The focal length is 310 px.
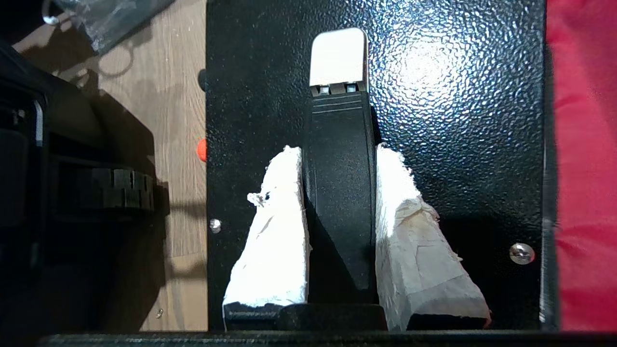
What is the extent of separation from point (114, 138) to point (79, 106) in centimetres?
8.1

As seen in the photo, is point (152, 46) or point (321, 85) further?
point (152, 46)

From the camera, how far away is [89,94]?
0.622 m

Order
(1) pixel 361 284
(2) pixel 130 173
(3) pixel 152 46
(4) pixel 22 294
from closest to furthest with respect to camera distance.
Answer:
1. (1) pixel 361 284
2. (4) pixel 22 294
3. (2) pixel 130 173
4. (3) pixel 152 46

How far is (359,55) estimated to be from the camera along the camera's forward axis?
0.133 m

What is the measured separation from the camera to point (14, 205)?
314mm

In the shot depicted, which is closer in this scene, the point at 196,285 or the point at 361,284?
the point at 361,284

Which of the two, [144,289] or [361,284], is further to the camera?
[144,289]

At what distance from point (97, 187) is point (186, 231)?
0.141 meters

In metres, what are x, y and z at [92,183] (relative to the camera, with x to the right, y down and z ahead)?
(-0.288, 0.011, 0.411)

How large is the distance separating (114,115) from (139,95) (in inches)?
2.40

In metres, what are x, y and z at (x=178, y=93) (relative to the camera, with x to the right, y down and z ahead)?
(-0.240, -0.149, 0.566)

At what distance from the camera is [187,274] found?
48.1cm

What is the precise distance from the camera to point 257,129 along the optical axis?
164mm

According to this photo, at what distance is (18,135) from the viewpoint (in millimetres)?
328

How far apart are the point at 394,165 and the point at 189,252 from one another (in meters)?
0.455

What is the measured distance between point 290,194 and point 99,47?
2.366 ft

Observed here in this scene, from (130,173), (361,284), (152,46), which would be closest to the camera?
(361,284)

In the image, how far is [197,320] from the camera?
46.0 cm

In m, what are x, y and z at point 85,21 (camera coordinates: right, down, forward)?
(-0.431, -0.296, 0.594)

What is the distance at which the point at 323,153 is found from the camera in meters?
0.115

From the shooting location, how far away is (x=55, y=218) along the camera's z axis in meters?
0.365
